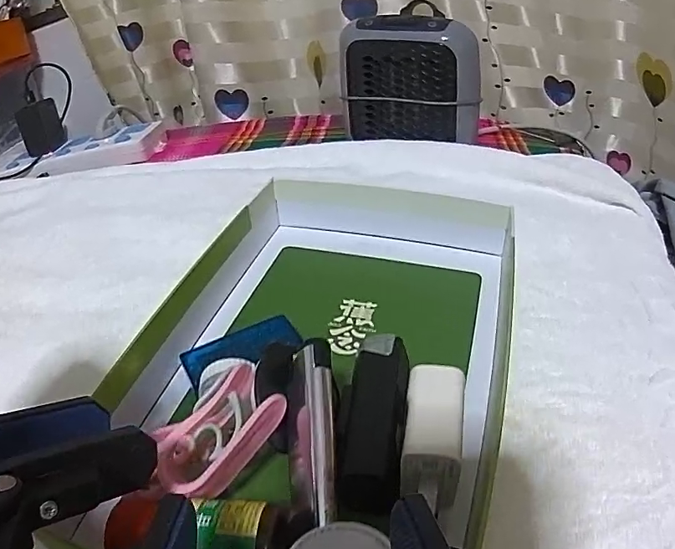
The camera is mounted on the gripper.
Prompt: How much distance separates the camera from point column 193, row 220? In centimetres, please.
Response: The depth is 35.4 centimetres.

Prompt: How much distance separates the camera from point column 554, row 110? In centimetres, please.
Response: The depth is 69.5 centimetres.

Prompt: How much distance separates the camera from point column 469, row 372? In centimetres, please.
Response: The depth is 22.0 centimetres.

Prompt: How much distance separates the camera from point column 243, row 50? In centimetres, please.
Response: The depth is 67.1 centimetres.

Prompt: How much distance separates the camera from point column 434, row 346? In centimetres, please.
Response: The depth is 23.5 centimetres.

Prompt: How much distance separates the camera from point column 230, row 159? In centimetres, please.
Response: The depth is 44.9 centimetres.

